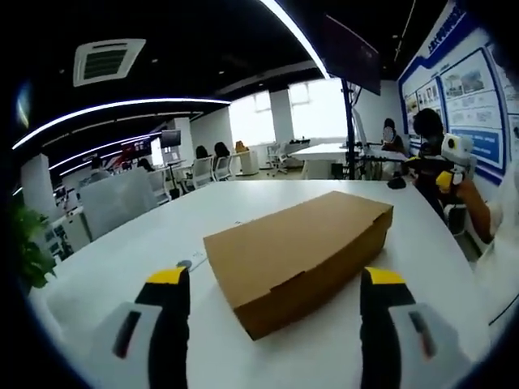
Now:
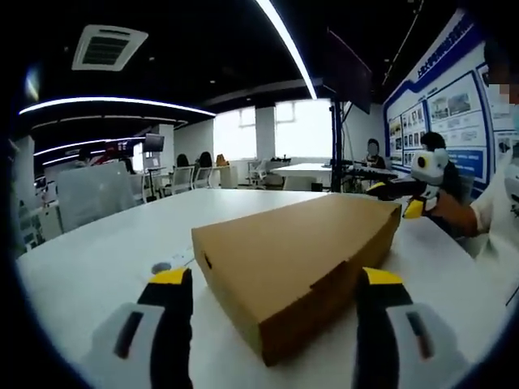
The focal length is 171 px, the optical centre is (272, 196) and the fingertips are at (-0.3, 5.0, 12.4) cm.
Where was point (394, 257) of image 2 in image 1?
[386, 253]
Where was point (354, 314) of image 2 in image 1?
[343, 303]
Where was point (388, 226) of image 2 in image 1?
[376, 228]
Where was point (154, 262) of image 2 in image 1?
[177, 260]
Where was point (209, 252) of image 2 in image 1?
[212, 259]
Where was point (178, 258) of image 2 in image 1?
[197, 255]
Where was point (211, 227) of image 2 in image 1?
[218, 235]
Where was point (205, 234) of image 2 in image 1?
[213, 242]
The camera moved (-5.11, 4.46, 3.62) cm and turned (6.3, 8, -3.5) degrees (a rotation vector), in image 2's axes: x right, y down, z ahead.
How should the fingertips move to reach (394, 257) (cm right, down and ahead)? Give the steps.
Match in image 1: (386, 253)
Lens distortion: too large to triangulate
Depth ≈ 23.7 cm
Right of the camera ≈ 22.3 cm
Down from the camera ≈ 11.0 cm
From the fingertips = (right, down, depth) - fingertips = (22.3, 11.0, 23.7) - (-0.3, 5.0, 12.4) = (22.6, 6.0, 11.3) cm
Between the fingers? no
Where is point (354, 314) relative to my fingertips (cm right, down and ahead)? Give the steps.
Match in image 1: (343, 303)
Lens distortion: too large to triangulate
Depth ≈ 14.5 cm
Right of the camera ≈ 9.5 cm
Down from the camera ≈ 13.5 cm
From the fingertips = (right, down, depth) - fingertips = (9.5, 13.5, 14.5) - (-0.3, 5.0, 12.4) = (9.8, 8.5, 2.1) cm
Between the fingers? no
